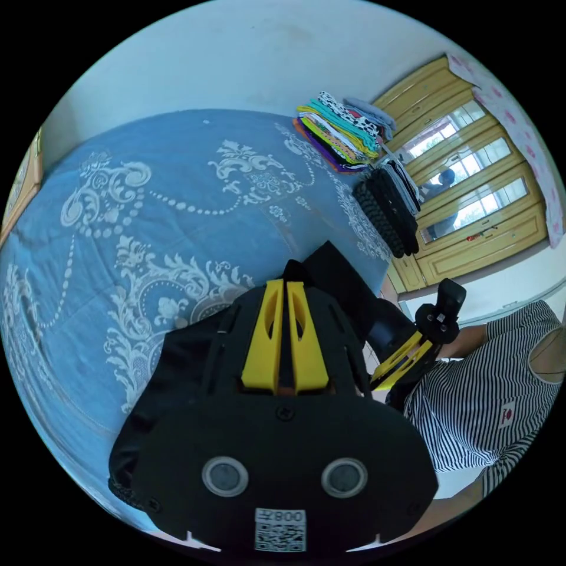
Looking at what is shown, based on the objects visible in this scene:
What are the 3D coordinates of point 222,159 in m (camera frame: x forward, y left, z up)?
(0.470, 0.229, 0.471)

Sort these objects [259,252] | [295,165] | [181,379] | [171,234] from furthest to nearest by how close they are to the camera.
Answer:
1. [295,165]
2. [259,252]
3. [171,234]
4. [181,379]

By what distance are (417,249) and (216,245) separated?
3.705ft

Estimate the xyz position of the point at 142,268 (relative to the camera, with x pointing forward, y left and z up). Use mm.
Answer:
(291, 323, 47)

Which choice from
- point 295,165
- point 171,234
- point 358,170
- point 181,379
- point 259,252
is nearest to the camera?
point 181,379

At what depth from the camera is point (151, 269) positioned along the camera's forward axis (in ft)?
0.994

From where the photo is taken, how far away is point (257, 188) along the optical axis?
0.518 metres

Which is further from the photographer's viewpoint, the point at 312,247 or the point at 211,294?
the point at 312,247

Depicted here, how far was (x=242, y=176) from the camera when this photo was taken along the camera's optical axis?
1.632 feet

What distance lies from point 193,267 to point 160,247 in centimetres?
10.0

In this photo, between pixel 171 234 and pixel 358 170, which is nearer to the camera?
pixel 171 234

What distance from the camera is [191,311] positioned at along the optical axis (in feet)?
1.090

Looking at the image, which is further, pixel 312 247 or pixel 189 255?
pixel 312 247

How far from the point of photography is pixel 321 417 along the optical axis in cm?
4.6

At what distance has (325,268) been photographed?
0.532m

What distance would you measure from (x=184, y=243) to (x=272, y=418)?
0.424 m

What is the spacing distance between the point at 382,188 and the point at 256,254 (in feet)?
2.733

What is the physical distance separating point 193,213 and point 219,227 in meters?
0.085

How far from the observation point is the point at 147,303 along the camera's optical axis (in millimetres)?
283

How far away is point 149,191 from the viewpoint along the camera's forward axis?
1.059 ft

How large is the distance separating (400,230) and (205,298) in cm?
104.7

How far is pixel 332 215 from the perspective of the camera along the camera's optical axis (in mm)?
689

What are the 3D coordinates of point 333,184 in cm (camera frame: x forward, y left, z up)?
(79.9, -27.1, 58.5)
